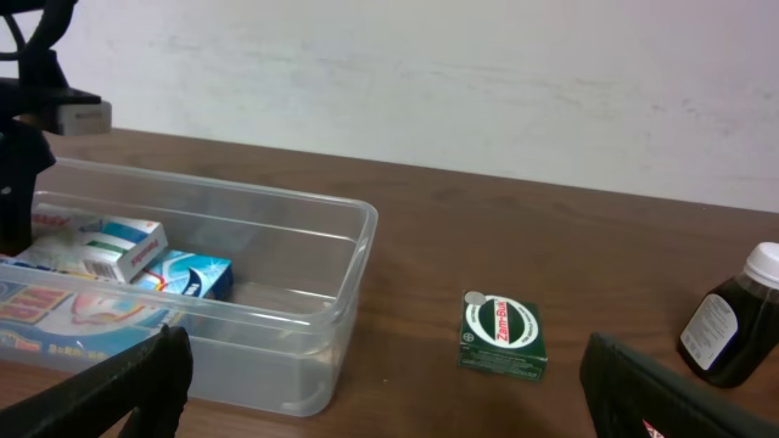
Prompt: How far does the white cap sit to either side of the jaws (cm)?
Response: right 25.5 cm

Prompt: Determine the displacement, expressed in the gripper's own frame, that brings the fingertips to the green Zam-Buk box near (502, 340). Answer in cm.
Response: right 8.5 cm, down 13.2 cm, forward 15.6 cm

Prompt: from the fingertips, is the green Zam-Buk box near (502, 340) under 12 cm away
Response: no

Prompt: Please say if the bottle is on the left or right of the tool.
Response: right

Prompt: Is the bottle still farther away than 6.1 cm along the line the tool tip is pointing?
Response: yes

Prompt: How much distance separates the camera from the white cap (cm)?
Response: approx. 26.7 cm

